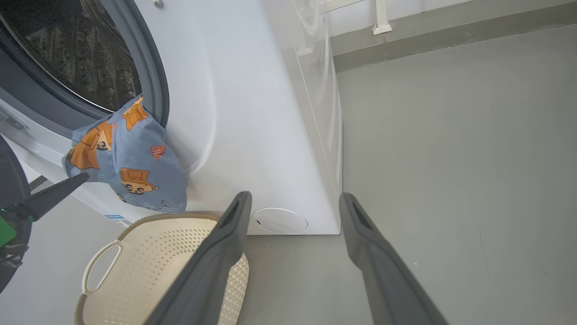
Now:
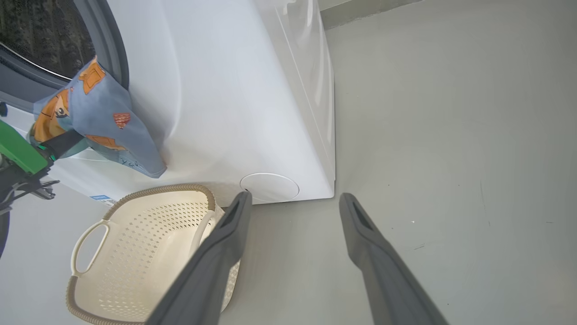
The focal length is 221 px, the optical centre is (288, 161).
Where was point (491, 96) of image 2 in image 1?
[489, 145]
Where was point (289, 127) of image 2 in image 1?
[305, 171]
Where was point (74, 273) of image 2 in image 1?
[84, 291]
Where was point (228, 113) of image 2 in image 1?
[252, 155]
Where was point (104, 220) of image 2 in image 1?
[118, 240]
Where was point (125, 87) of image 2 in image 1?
[163, 126]
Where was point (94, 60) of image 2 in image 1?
[138, 101]
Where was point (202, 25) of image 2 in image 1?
[243, 89]
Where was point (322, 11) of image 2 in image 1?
[335, 57]
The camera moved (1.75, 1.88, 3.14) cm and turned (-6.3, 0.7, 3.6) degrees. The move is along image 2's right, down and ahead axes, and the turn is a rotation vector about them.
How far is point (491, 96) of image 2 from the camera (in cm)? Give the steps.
Same point in image 1: (489, 145)
Lens distortion: too large to triangulate
Estimated depth ~ 41.5 cm
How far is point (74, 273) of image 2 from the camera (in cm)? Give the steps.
Same point in image 1: (84, 291)
Lens distortion: too large to triangulate
Estimated depth ~ 36.9 cm
